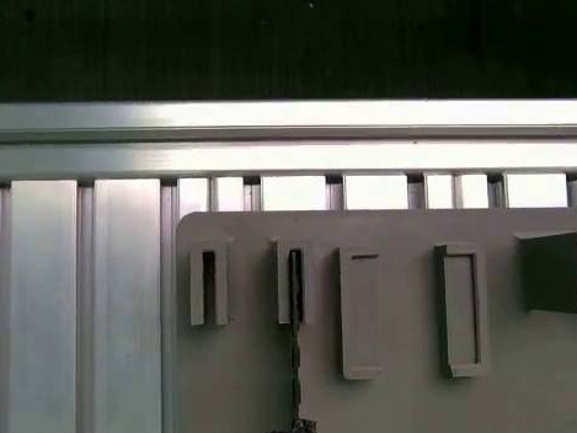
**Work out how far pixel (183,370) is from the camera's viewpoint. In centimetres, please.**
21.5 centimetres, roughly.

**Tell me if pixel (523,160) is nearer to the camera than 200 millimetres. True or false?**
False

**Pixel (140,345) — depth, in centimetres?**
21.9 centimetres, roughly.

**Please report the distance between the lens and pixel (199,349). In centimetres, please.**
It's roughly 21.7 centimetres from the lens.

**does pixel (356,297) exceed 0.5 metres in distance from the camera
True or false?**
False

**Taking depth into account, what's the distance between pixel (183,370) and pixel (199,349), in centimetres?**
They're about 1.2 centimetres apart.

